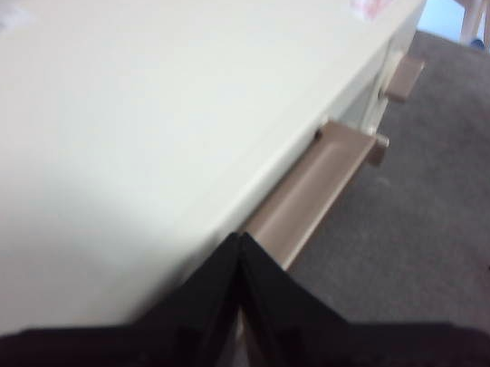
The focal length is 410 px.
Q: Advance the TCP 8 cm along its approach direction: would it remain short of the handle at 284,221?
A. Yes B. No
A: B.
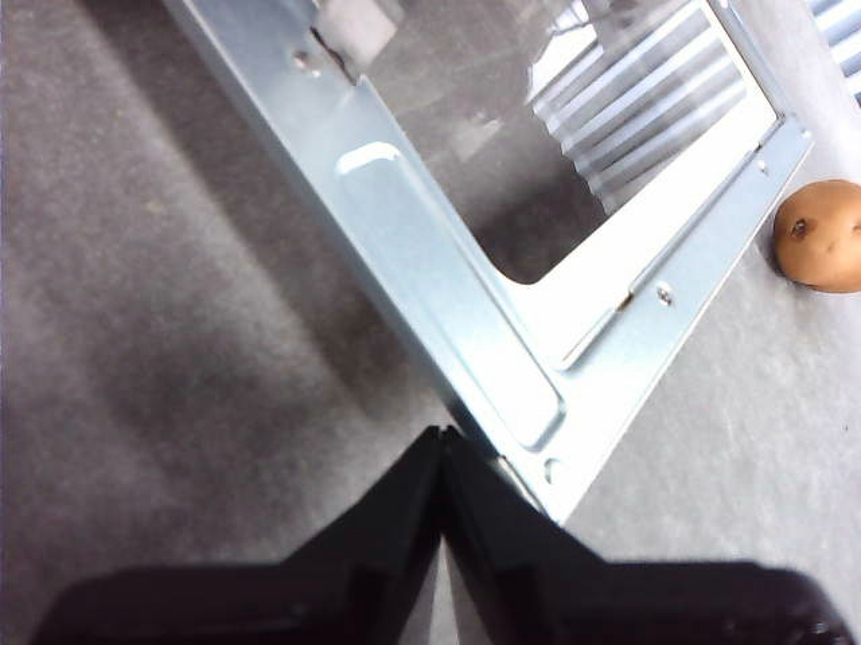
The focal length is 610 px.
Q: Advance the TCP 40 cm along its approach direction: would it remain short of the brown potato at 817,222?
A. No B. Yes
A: A.
